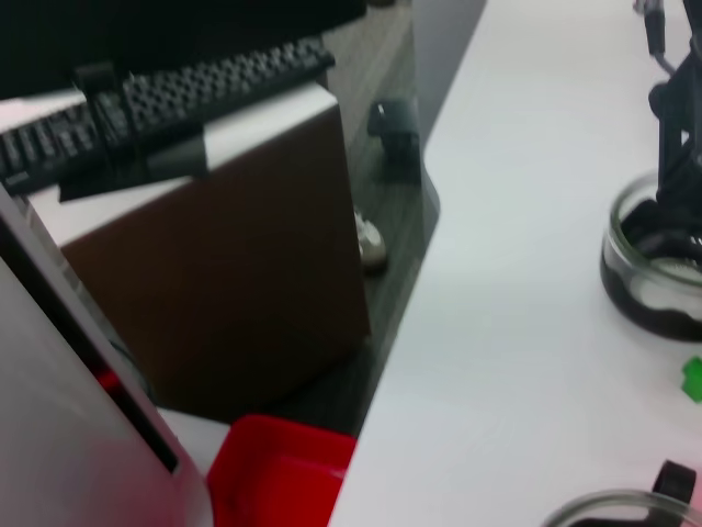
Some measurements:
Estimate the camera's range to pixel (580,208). 37.2 cm
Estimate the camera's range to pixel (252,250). 86.7 cm
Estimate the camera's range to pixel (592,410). 29.0 cm
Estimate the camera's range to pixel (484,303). 33.7 cm
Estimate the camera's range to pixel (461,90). 46.4 cm
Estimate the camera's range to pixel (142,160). 77.7 cm
